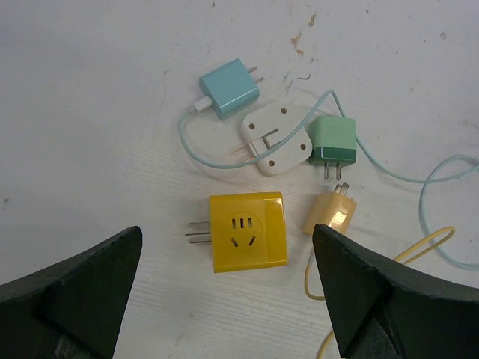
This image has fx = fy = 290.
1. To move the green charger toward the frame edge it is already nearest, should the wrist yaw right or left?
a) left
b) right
a) left
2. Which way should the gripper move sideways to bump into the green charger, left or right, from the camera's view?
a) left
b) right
b) right
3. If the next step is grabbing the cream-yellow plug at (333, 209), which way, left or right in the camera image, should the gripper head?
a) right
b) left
a) right
